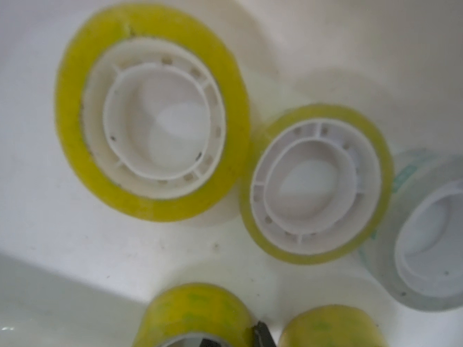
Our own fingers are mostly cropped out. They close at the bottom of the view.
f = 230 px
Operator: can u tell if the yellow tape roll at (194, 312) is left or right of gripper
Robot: left
